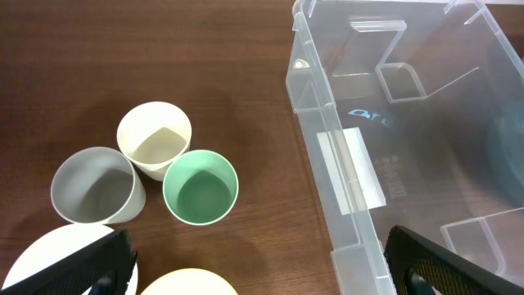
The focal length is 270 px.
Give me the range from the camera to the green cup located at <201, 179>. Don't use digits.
thirty-four centimetres
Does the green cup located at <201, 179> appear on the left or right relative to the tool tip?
left
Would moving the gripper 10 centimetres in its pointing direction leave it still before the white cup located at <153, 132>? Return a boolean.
true
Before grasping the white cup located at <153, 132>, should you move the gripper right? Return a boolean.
false
